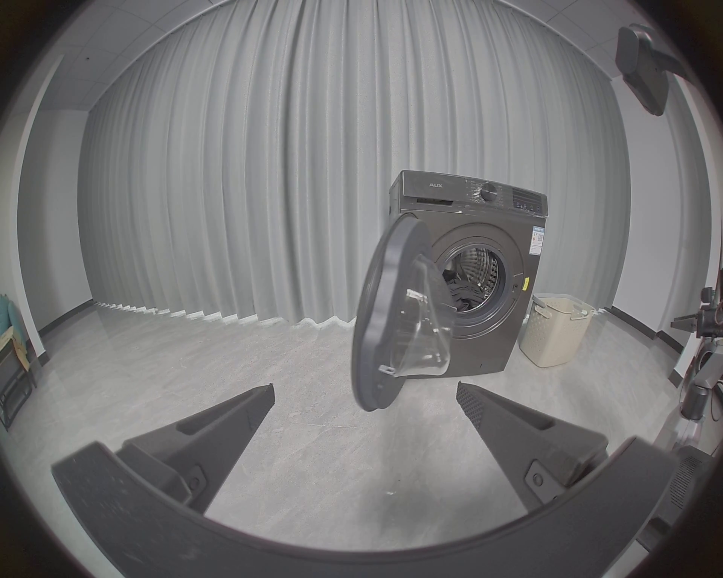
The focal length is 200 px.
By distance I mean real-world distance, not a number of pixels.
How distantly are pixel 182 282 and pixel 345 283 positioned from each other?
51.10 inches

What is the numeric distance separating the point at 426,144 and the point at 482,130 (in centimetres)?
37.7

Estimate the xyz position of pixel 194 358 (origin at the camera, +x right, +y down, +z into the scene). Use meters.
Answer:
(-0.961, 0.404, 0.883)

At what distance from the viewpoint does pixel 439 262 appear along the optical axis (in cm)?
64.1

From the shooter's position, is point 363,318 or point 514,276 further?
point 514,276

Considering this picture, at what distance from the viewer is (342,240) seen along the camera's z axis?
1.116 m

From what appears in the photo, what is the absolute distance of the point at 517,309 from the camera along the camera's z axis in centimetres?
67.8

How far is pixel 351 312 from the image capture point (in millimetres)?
1304

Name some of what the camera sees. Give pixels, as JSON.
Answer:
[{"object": "basket", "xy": [555, 328]}, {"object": "machine", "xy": [482, 271]}]

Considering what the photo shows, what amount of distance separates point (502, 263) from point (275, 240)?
1.170 m

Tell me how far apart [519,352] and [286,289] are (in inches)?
59.31

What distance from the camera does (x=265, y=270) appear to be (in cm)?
121.2

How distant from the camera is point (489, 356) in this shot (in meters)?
0.764

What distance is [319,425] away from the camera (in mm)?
616

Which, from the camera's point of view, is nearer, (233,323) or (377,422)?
(377,422)

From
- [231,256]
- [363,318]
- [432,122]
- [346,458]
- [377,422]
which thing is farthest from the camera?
[231,256]

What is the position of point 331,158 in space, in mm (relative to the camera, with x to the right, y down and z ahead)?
(-161, -728, 959)

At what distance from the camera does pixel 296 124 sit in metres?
0.877
